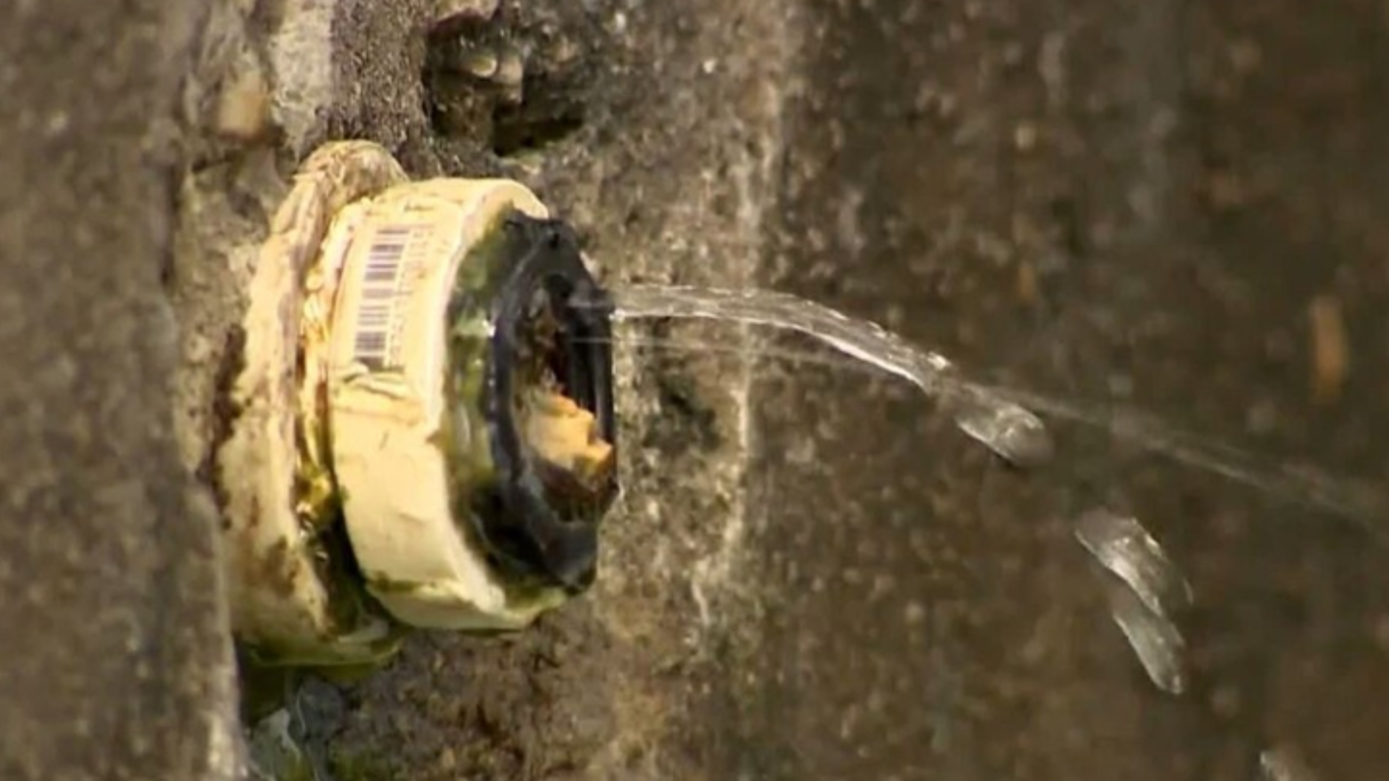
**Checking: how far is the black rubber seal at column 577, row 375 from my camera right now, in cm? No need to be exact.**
Roughly 39 centimeters.

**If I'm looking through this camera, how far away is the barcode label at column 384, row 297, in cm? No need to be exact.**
Roughly 37 centimeters.

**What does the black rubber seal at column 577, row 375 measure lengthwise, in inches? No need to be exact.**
Roughly 2 inches.

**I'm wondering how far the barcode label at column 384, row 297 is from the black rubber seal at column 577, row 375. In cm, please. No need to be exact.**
Roughly 4 centimeters.

